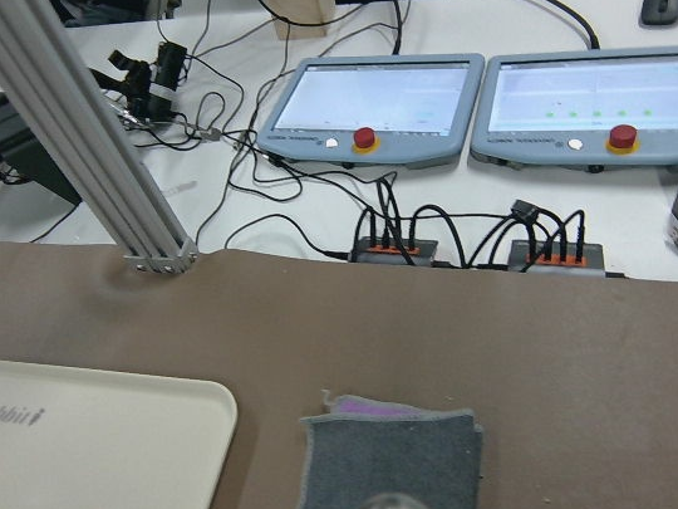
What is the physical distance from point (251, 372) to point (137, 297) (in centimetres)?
14.7

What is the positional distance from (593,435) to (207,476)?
0.268 meters

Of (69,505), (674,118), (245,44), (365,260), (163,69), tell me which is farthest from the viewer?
(245,44)

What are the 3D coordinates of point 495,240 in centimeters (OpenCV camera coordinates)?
(15.6, -1.4, 57.9)

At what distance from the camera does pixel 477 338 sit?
43.9 cm

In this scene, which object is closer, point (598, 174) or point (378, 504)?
point (378, 504)

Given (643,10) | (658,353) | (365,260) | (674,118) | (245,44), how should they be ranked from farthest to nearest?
(245,44) > (643,10) > (674,118) > (365,260) > (658,353)

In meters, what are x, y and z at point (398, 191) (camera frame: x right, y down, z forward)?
(0.070, -0.074, 0.685)

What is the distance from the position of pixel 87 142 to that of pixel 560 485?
1.356 ft

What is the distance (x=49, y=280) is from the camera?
57.2 centimetres

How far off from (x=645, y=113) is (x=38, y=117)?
1.939ft

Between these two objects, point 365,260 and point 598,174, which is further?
point 598,174

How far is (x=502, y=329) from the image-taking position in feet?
1.442

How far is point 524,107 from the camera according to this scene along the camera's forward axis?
2.234 feet

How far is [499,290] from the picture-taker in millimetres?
460

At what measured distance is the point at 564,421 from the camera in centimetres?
39.1

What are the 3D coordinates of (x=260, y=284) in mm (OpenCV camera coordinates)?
(-69, 27, 513)

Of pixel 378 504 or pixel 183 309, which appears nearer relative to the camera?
pixel 378 504

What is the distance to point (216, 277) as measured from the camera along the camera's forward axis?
1.735ft

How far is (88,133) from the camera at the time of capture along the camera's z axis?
44.0 cm

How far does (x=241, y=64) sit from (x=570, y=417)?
0.702 m

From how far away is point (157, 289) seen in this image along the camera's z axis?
0.535 metres

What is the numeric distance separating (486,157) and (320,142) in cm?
20.4
